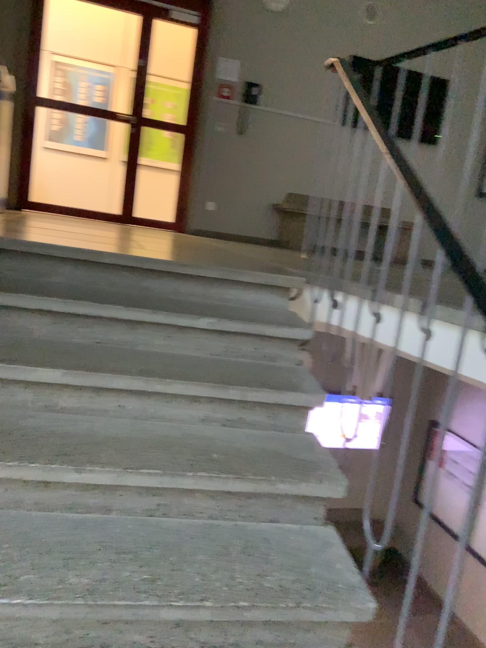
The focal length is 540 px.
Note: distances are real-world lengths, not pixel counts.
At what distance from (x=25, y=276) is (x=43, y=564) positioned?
1200 mm

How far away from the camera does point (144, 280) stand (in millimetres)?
2244

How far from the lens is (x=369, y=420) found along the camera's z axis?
157 centimetres

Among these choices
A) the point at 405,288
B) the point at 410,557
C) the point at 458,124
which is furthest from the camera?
the point at 458,124

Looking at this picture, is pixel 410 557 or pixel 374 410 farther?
pixel 374 410

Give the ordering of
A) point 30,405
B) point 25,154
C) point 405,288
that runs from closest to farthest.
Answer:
point 30,405
point 405,288
point 25,154

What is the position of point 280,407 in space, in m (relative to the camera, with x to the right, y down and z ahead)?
(0.13, 0.31, 1.86)

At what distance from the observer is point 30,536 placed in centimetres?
135

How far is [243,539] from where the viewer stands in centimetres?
147

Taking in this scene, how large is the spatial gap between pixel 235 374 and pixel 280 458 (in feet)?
1.17

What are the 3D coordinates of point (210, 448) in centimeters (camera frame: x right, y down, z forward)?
(-10, 40, 165)

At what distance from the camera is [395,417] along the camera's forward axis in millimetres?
1273

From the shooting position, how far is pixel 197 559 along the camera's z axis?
4.45ft

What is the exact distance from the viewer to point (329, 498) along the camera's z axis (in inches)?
59.4

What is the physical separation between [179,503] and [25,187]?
11.1 ft

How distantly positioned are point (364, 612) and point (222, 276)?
4.65 feet

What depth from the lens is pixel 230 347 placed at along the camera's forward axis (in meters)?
2.05

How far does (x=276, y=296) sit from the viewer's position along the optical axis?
7.63 ft

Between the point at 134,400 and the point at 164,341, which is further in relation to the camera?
the point at 164,341

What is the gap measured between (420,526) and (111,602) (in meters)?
0.70

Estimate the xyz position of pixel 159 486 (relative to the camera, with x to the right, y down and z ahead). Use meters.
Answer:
(-0.23, 0.47, 1.49)

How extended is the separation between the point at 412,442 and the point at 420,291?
3.32 ft

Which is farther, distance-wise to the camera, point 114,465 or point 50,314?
point 50,314
